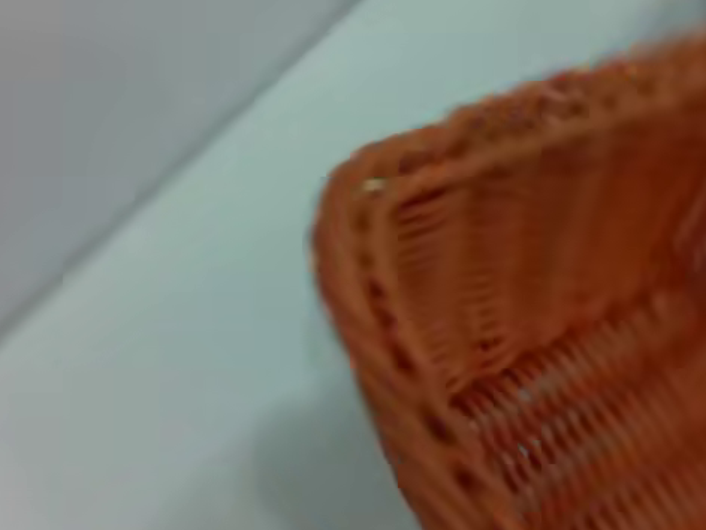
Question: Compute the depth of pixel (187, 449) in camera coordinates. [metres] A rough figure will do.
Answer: 0.38 metres

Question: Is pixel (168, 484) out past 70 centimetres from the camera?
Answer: nope

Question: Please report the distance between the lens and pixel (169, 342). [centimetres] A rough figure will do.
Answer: 41 centimetres

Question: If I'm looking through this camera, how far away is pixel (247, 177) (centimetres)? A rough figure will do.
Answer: 43 centimetres

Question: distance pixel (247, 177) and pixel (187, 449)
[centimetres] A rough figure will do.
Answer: 13 centimetres

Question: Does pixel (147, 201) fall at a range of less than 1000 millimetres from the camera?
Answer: yep

